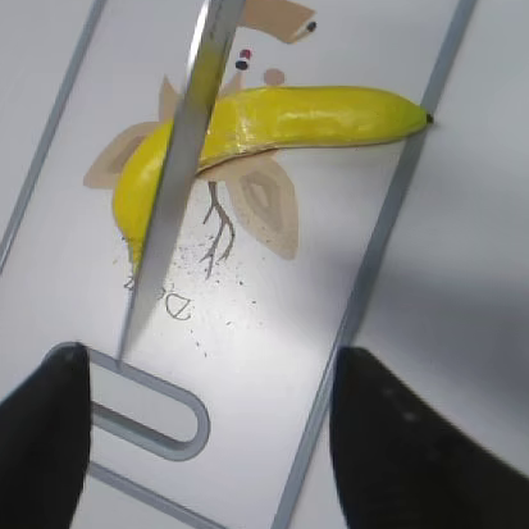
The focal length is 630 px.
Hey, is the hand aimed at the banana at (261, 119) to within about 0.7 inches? no
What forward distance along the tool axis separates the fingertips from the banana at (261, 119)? about 8.9 inches
